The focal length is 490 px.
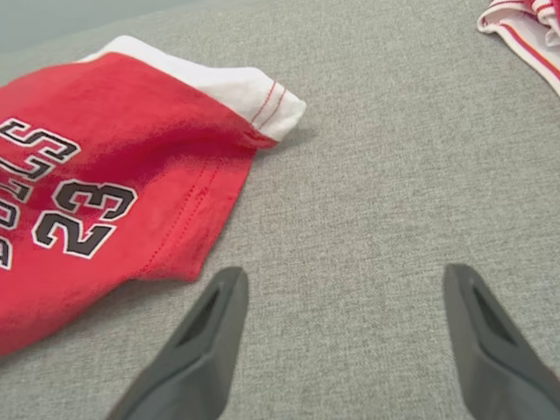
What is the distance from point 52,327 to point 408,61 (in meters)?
0.204

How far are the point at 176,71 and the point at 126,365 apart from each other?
4.53 inches

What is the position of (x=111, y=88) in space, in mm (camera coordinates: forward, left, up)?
(196, 63, 46)

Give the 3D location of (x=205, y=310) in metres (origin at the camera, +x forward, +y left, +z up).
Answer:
(0.096, 0.014, -0.019)

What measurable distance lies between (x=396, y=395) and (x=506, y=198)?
0.086 m

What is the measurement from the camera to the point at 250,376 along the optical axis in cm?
16.3

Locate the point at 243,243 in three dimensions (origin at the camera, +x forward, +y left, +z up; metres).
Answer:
(0.199, 0.014, -0.014)

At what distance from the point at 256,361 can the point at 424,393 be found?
57 mm

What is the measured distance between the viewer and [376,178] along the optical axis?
0.665 ft

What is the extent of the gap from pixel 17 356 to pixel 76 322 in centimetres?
2.6

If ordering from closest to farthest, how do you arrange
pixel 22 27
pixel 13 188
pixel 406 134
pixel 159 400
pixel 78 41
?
pixel 159 400 < pixel 13 188 < pixel 406 134 < pixel 78 41 < pixel 22 27

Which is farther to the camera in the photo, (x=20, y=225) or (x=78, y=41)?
(x=78, y=41)

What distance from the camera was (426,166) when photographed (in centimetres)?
20.0

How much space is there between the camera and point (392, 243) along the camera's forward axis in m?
0.180

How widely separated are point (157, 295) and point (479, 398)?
14.0cm

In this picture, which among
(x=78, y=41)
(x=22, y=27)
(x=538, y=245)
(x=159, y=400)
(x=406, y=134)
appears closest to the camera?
(x=159, y=400)

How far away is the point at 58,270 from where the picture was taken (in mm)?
192

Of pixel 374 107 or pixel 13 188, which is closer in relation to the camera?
pixel 13 188

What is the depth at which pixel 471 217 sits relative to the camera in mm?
177

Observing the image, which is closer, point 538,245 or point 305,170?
point 538,245

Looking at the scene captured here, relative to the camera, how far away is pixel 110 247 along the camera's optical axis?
0.632 feet

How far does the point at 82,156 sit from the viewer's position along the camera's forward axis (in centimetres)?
19.1

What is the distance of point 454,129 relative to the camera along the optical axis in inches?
8.27
